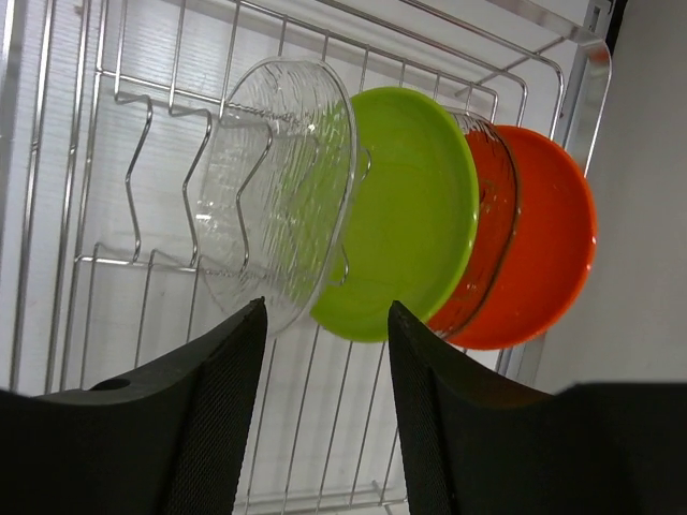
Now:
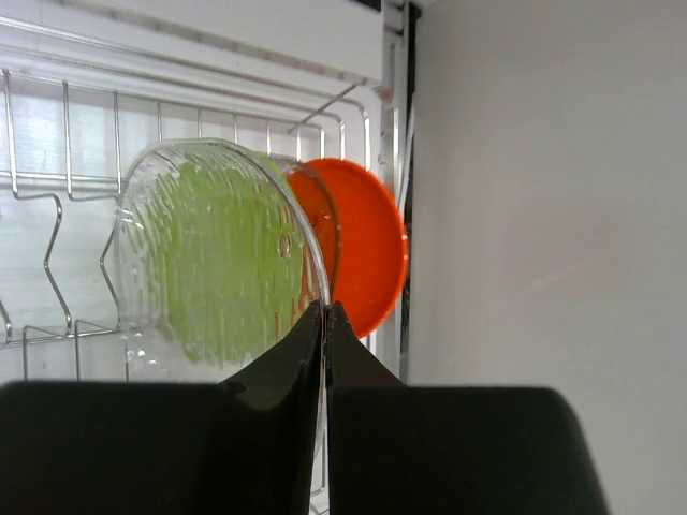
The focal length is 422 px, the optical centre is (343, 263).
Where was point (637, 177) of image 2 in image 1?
out of view
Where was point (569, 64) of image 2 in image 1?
out of view
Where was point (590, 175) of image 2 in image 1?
out of view
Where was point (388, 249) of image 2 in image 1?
[568, 251]
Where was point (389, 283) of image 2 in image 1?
[556, 294]
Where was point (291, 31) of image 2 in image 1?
out of view
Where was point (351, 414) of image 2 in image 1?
on the gripper
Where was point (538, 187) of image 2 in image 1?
out of view
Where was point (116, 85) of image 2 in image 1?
[287, 11]
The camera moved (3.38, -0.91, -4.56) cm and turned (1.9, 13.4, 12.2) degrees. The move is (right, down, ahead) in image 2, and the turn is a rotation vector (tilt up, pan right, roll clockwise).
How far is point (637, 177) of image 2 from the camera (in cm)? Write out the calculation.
Match in image 1: out of view, so can't triangulate
Estimated depth ≈ 35.8 cm
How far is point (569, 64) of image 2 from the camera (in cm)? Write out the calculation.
Match in image 1: out of view, so can't triangulate
Estimated depth ≈ 40.3 cm
